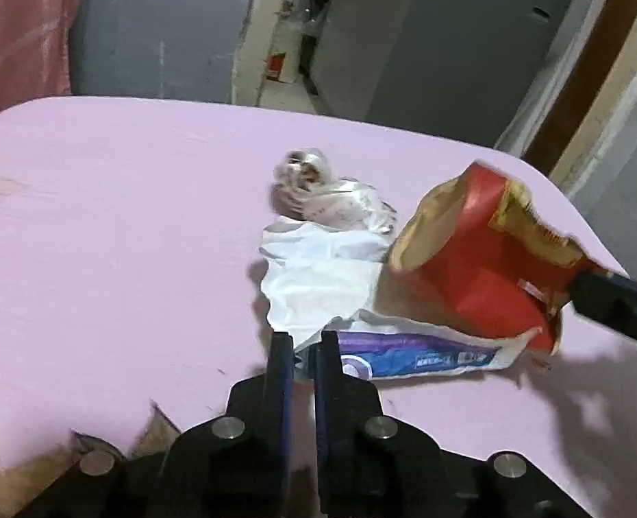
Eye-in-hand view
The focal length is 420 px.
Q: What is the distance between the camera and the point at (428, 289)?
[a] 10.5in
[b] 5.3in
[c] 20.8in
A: b
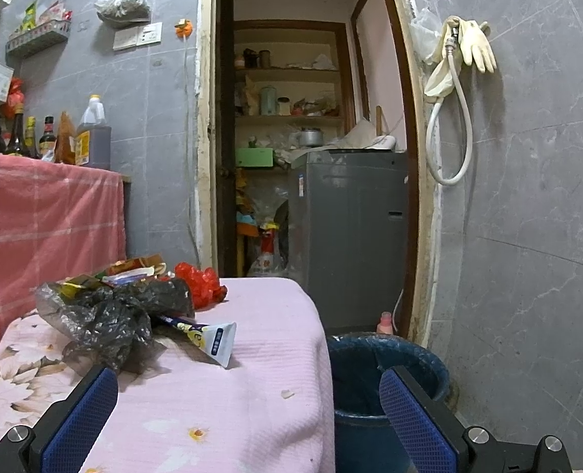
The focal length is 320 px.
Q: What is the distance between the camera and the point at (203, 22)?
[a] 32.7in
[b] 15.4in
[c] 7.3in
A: a
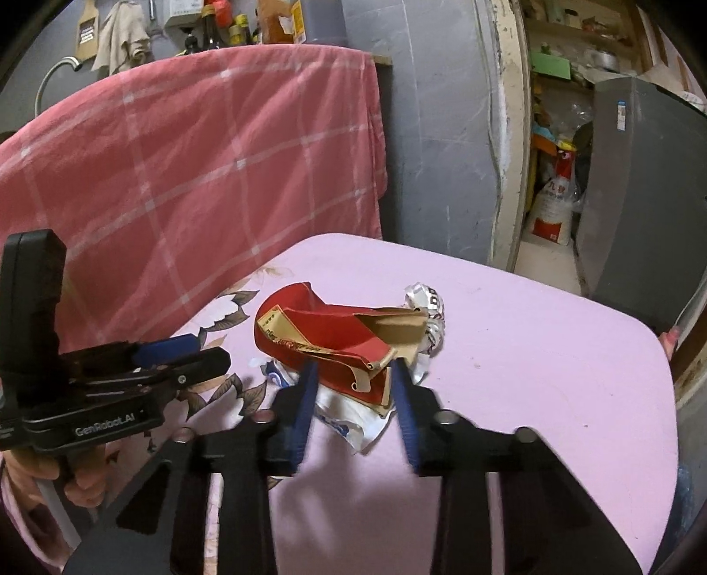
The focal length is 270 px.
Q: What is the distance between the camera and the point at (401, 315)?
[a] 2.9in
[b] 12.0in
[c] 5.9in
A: c
